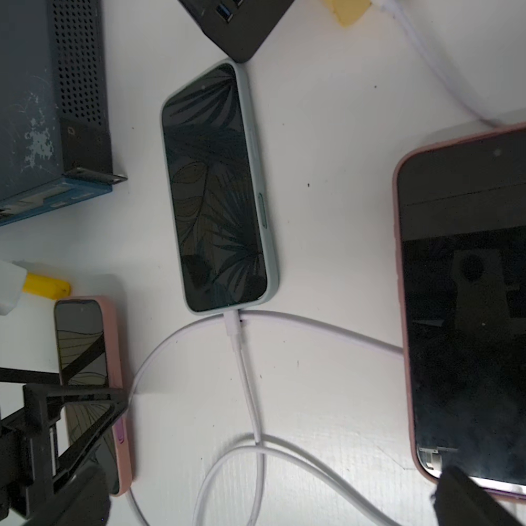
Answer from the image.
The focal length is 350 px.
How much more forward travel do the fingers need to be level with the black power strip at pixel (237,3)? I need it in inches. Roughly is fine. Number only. 7
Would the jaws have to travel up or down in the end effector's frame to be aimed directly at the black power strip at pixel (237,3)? up
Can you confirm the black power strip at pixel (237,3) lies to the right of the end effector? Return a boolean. False
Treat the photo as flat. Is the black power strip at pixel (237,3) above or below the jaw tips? Above
